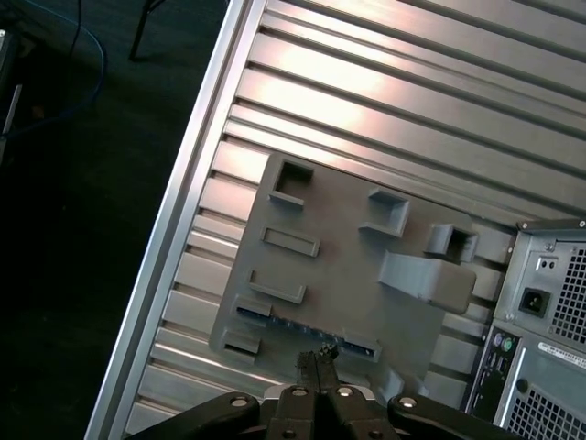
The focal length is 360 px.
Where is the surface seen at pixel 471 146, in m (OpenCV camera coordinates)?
(0.186, -0.081, 0.373)

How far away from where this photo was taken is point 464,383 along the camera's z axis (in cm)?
36.8

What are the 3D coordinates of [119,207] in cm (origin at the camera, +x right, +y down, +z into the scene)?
(-55.7, -5.6, 117.0)

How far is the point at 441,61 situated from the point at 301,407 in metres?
0.381

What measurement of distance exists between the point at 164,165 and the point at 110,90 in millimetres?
316

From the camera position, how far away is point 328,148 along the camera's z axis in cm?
37.2

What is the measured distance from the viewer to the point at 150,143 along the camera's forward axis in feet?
3.869

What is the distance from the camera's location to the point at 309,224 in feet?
1.191

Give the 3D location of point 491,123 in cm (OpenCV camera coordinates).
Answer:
(20.8, -10.5, 37.4)

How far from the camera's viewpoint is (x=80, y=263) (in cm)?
116.3

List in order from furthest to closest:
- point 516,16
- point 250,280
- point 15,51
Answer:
point 15,51, point 516,16, point 250,280

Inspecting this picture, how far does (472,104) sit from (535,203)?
0.398ft

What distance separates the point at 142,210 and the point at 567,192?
110.5 centimetres

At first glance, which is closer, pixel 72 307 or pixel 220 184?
pixel 220 184

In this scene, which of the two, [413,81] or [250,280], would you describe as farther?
[413,81]

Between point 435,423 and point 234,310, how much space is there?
25.4 cm

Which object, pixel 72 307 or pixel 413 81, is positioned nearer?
pixel 413 81

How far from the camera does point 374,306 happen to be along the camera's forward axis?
0.362 meters

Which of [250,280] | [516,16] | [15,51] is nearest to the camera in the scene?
[250,280]

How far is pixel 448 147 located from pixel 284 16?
0.218m

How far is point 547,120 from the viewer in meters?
0.375

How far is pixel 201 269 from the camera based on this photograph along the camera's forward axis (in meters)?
0.368

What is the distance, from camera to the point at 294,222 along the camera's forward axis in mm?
363
